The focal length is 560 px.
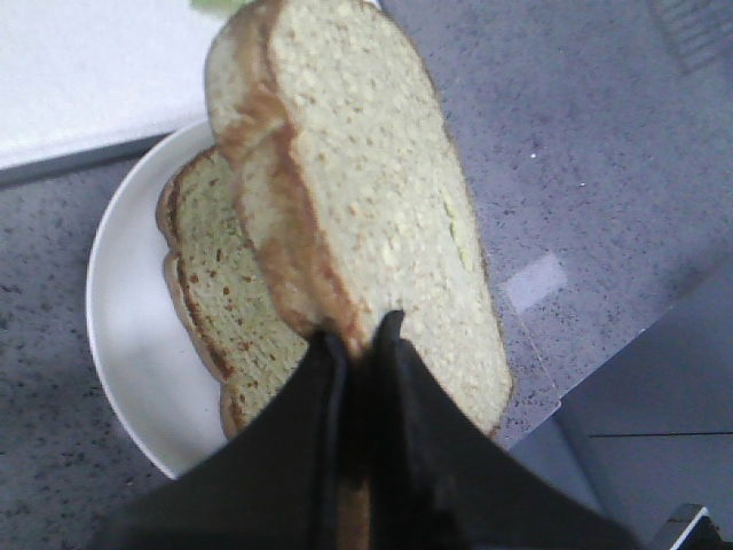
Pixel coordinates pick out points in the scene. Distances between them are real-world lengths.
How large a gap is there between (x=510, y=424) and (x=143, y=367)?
0.190 meters

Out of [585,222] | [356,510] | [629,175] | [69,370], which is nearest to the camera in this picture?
[356,510]

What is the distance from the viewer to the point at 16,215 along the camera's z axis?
221 millimetres

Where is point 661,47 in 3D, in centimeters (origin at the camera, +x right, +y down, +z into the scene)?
(25.6, -17.6, 49.4)

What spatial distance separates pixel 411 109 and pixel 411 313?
6.0cm

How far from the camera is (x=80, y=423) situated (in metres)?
0.213

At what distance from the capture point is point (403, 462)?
0.270 ft

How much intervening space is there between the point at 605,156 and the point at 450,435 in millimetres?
378

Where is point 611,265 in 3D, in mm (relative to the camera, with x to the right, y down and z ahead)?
(164, 11, 380)

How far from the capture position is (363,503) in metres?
0.107

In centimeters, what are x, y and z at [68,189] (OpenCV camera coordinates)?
(-12.3, -2.5, 23.2)

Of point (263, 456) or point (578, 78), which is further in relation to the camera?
point (578, 78)

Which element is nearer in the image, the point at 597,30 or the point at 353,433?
the point at 353,433

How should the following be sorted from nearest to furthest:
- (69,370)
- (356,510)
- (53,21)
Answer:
(356,510), (69,370), (53,21)

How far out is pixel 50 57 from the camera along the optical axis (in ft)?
0.777

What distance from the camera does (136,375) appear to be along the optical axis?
21.8 centimetres

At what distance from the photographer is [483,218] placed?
1.109 feet

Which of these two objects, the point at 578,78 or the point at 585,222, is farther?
the point at 578,78

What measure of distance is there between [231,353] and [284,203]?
12.5cm

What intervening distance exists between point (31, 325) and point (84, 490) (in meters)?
0.064

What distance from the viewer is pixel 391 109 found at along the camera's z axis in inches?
5.92

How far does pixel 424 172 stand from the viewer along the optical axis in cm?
15.9

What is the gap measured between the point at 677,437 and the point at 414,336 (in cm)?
115.7
